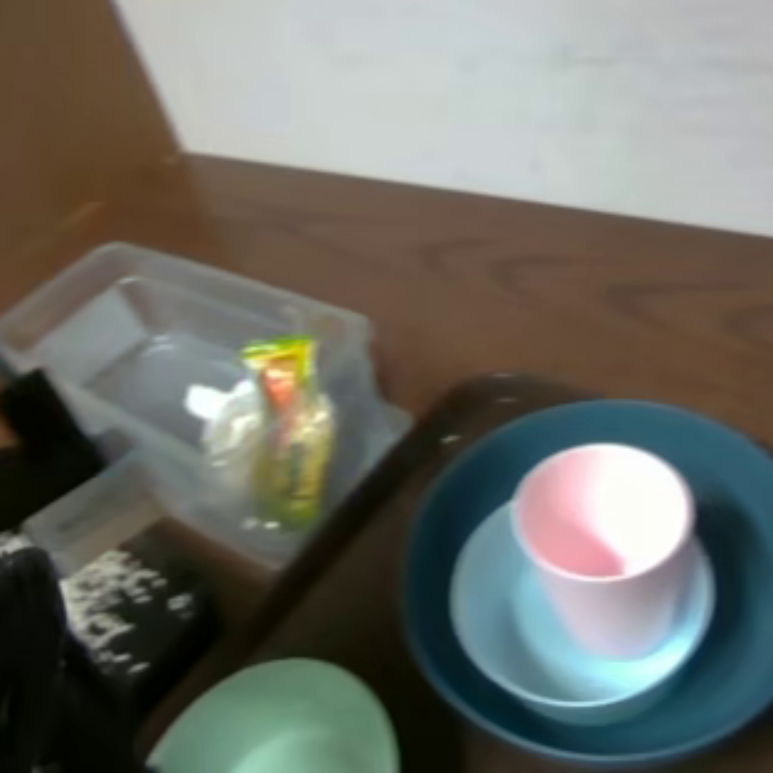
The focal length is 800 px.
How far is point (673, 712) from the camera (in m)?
0.350
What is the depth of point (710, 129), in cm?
60.1
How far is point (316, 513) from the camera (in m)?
0.498
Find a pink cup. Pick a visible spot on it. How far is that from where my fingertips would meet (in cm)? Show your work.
Where the fingertips would meet: at (438, 620), depth: about 9.5 cm
Pink cup: at (604, 500), depth: about 38.0 cm
Forward = object depth - fingertip depth = 38.0 - 9.5 = 28.5 cm
Right of the fingertips: about 7.8 cm
Down from the fingertips: about 4.8 cm
Straight-line distance = sqrt(forward^2 + right^2 + down^2) = sqrt(28.5^2 + 7.8^2 + 4.8^2) = 29.9 cm
